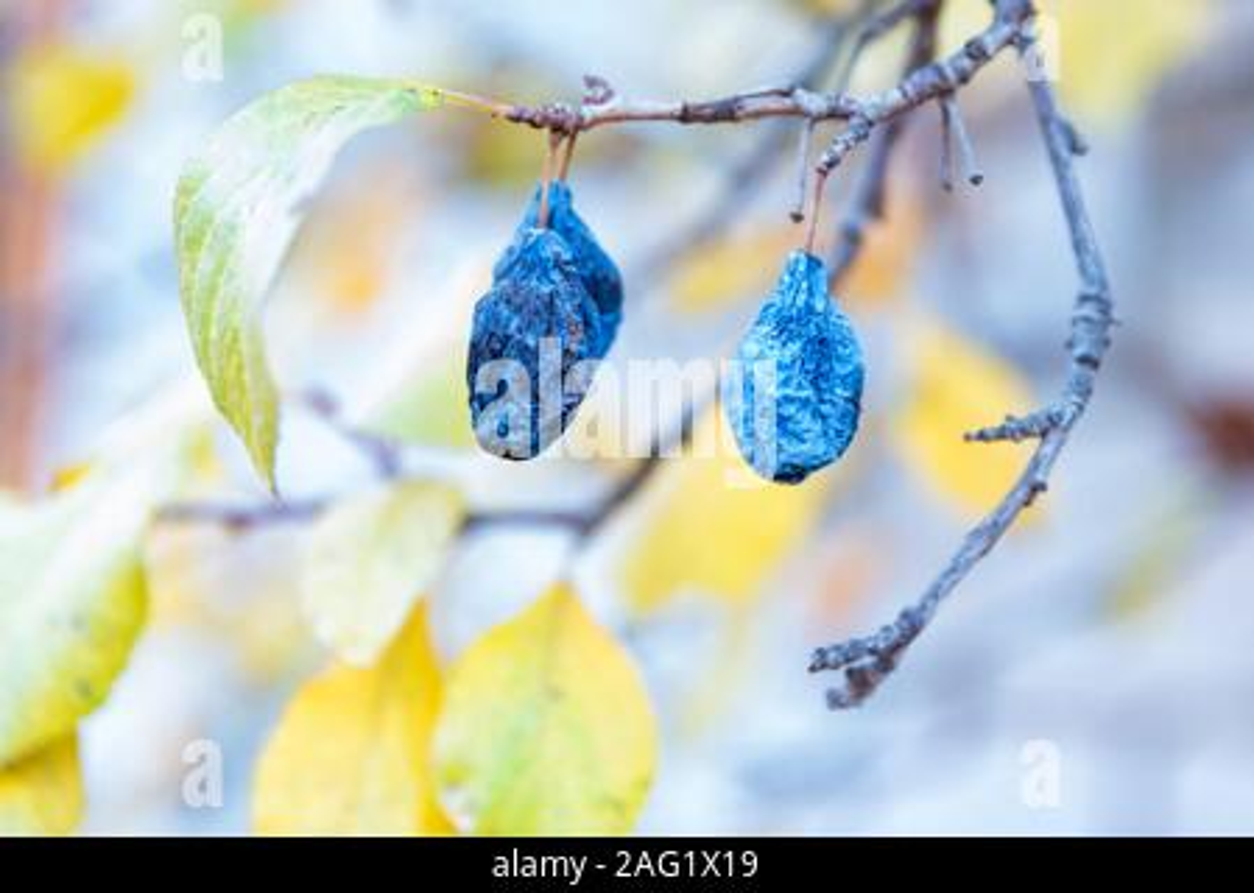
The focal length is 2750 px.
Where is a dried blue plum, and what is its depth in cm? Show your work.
Pixel: (797, 378)
Edges: (786, 481), (811, 255)
Size in pixels = √((811 - 786)² + (481 - 255)²) = 227 px
Actual size ≈ 2.4 cm
Depth = focal length · actual size / size in pixels = 2750 · 2.4 / 227 = 29.1 cm
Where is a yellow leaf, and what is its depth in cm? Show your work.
Pixel: (546, 729)
Edges: (529, 835), (565, 587)
Size in pixels = √((565 - 529)² + (835 - 587)²) = 251 px
Actual size ≈ 3.4 cm
Depth = focal length · actual size / size in pixels = 2750 · 3.4 / 251 = 37.3 cm
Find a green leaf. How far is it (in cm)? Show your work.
Pixel: (263, 227)
Edges: (210, 392), (314, 79)
Size in pixels = √((314 - 210)² + (392 - 79)²) = 330 px
Actual size ≈ 3.6 cm
Depth = focal length · actual size / size in pixels = 2750 · 3.6 / 330 = 30.0 cm
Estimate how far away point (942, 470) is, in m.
0.49
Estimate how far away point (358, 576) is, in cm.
37.3
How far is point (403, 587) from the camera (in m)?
0.37
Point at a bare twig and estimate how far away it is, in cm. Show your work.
Pixel: (962, 140)
Edges: (948, 96), (973, 185)
Size in pixels = √((973 - 948)² + (185 - 96)²) = 92 px
Actual size ≈ 1.0 cm
Depth = focal length · actual size / size in pixels = 2750 · 1.0 / 92 = 29.9 cm
